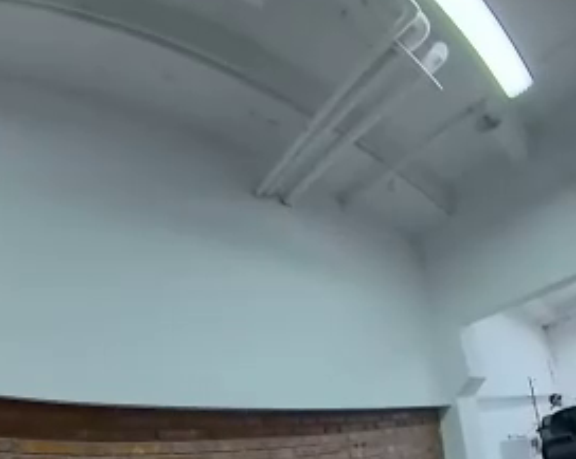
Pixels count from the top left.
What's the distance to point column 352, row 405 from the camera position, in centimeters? 153.0
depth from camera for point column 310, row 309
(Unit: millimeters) 1709
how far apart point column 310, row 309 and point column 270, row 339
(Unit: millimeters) 345
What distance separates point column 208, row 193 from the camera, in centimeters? 171.0
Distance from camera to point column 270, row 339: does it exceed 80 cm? Yes.
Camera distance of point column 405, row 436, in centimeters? 181.5
